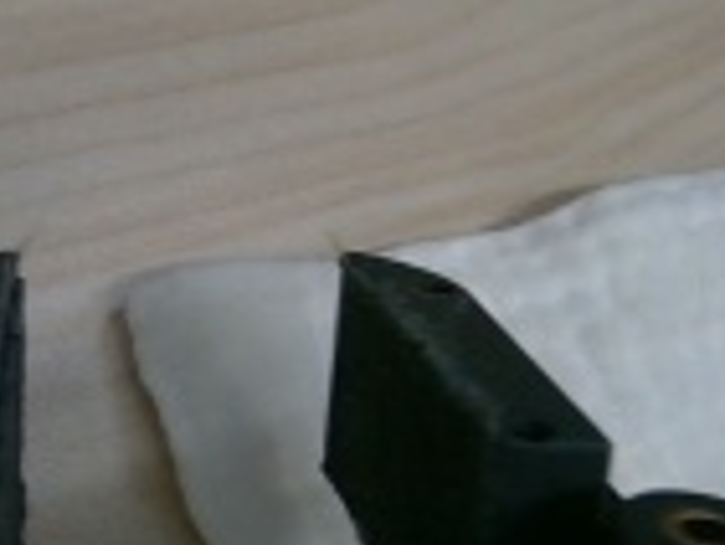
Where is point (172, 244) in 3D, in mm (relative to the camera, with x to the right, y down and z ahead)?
(-22, -3, 131)

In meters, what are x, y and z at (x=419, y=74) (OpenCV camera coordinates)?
(0.007, -0.028, 0.166)

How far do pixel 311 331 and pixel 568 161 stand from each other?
0.181 feet

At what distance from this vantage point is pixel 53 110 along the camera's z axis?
13.1 centimetres

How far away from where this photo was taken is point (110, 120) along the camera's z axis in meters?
0.14

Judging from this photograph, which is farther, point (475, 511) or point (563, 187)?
point (563, 187)

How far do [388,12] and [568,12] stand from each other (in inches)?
1.35

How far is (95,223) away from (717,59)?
118 mm

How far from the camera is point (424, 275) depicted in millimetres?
100

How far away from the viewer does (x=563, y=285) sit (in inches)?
6.26

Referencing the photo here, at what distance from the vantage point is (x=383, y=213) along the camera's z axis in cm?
15.0

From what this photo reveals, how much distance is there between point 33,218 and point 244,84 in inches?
1.50

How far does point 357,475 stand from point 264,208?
1.94 inches

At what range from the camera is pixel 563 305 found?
6.19 inches

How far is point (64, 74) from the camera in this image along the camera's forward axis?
0.442 ft

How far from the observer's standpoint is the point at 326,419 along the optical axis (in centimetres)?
12.3

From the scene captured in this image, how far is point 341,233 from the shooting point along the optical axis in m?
0.14

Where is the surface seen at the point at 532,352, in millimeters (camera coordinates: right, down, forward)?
(20, 10, 149)
